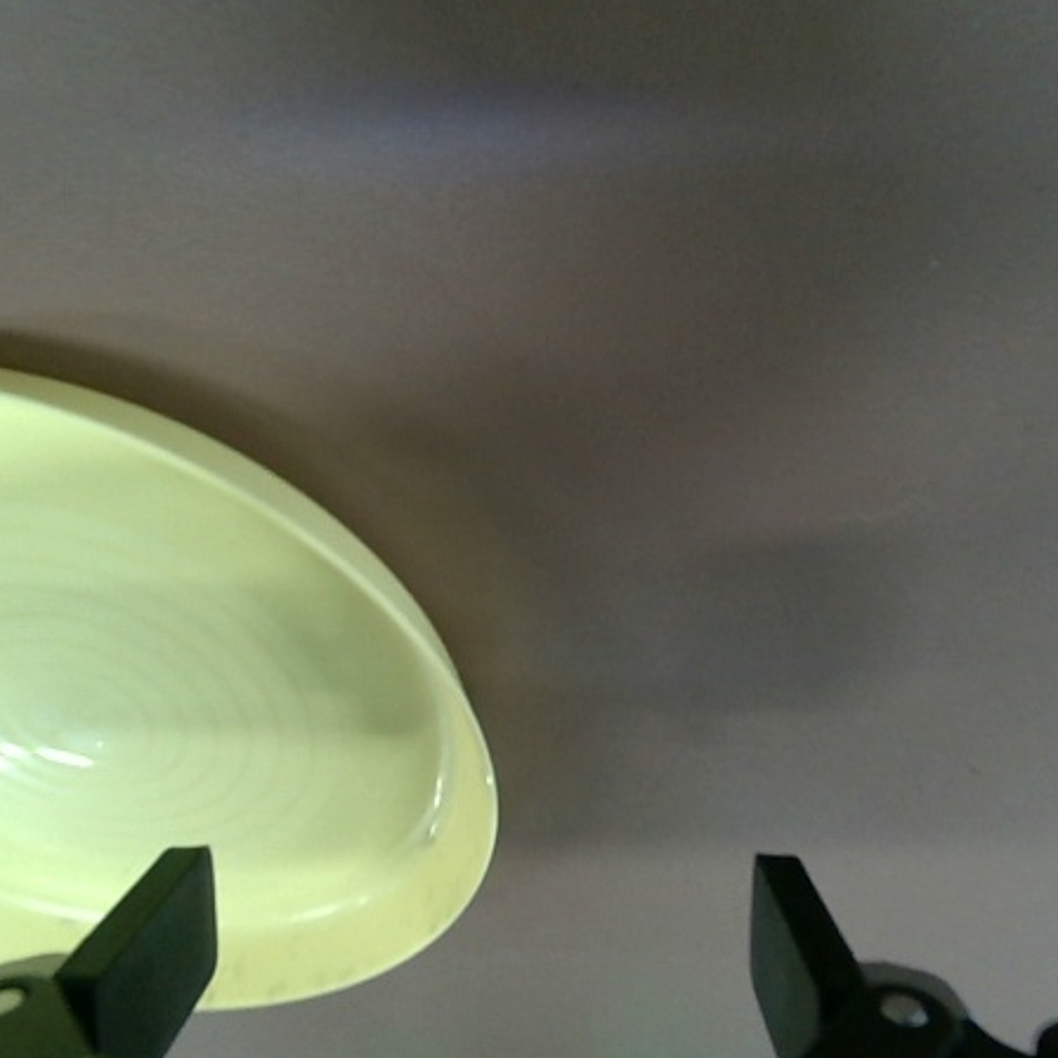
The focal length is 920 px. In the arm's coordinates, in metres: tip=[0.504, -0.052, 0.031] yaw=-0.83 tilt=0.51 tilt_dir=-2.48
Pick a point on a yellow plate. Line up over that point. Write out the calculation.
Yellow plate: pixel (98, 678)
Where the gripper would land: (506, 711)
Gap right in the picture ≈ -0.085 m
Gap up in the picture ≈ 0.010 m
Picture right, in the arm's axes = (cos(yaw), sin(yaw)) = (cos(-0.83), sin(-0.83)) = (0.675, -0.738)
Picture up, in the arm's axes = (-sin(yaw), cos(yaw)) = (0.738, 0.675)
Move = gap right × picture right + gap up × picture up = -0.085 × (0.675, -0.738) + 0.010 × (0.738, 0.675) = (-0.050, 0.069) m
New position = tip + move = (0.504, -0.052) + (-0.050, 0.069) = (0.454, 0.017) m
Length of the move = √((-0.050)² + 0.069²) = 0.085 m
Lined up already (within 0.02 m)? 0.085 ≥ 0.02, so no
